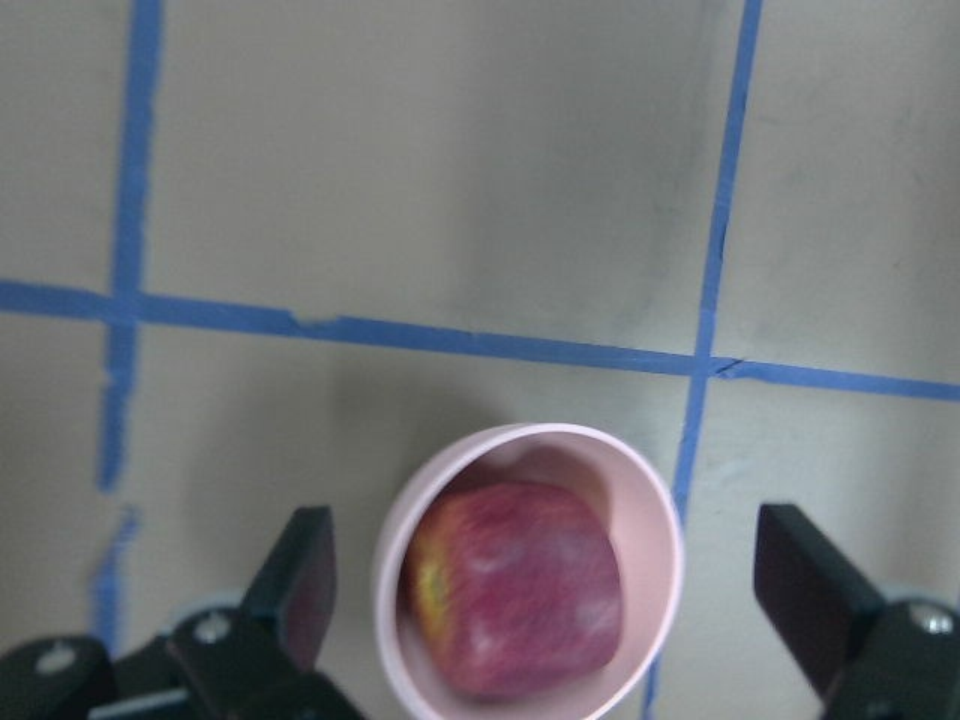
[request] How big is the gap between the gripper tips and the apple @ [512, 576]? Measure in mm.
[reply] 80 mm.
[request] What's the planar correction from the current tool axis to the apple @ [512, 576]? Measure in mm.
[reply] 6 mm to the left / 48 mm down.
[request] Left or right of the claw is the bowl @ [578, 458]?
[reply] Right.
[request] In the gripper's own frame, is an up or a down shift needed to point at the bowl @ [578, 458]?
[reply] Down.
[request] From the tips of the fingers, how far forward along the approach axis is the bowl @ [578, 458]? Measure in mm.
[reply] 116 mm.
